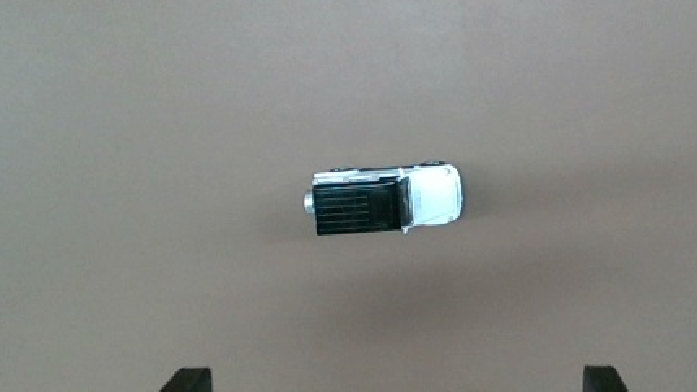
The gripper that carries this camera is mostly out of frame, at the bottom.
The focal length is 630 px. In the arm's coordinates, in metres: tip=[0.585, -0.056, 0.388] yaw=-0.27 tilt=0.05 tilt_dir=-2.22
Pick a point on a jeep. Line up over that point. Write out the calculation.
Jeep: pixel (387, 202)
Where the gripper would land: (436, 151)
Gap right in the image ~ -0.039 m
Gap up in the image ~ -0.035 m
Image right, in the arm's axes = (cos(yaw), sin(yaw)) = (cos(-0.27), sin(-0.27)) = (0.964, -0.267)
Image up, in the arm's axes = (-sin(yaw), cos(yaw)) = (0.267, 0.964)
Move = gap right * image right + gap up * image up = -0.039 * (0.964, -0.267) + (-0.035) * (0.267, 0.964) = (-0.047, -0.023) m
Target = tip + move = (0.585, -0.056) + (-0.047, -0.023) = (0.538, -0.079) m
Distance to move = sqrt((-0.047)**2 + (-0.023)**2) = 0.052 m
Lined up before moving (within 0.02 m)? 0.052 >= 0.02, so no
